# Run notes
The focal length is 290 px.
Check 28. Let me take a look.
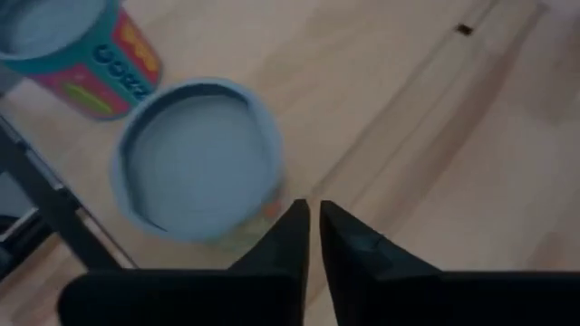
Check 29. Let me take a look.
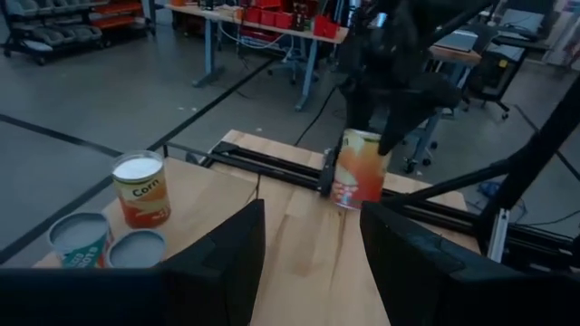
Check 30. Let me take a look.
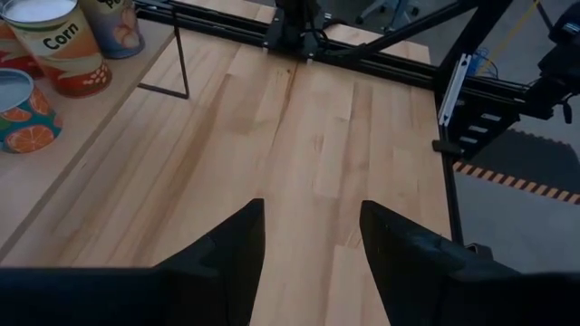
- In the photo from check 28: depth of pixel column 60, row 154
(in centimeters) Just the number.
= 17.6
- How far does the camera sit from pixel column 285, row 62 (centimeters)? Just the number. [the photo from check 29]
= 385.0
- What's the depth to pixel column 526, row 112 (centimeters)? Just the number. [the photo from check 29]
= 412.6
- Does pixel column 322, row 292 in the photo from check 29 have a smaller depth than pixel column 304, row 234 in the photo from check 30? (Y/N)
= N
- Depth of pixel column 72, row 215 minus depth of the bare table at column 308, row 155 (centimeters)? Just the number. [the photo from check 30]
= -12.4
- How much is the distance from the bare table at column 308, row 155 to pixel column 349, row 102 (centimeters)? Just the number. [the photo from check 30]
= 18.1
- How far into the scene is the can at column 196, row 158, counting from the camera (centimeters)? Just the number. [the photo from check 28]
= 11.9
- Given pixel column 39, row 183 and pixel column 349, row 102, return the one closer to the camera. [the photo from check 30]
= pixel column 39, row 183
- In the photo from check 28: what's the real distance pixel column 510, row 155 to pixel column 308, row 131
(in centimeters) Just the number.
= 26.7
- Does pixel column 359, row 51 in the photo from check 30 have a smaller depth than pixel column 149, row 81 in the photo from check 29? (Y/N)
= Y
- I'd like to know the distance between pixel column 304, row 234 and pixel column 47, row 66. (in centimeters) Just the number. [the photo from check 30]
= 38.7
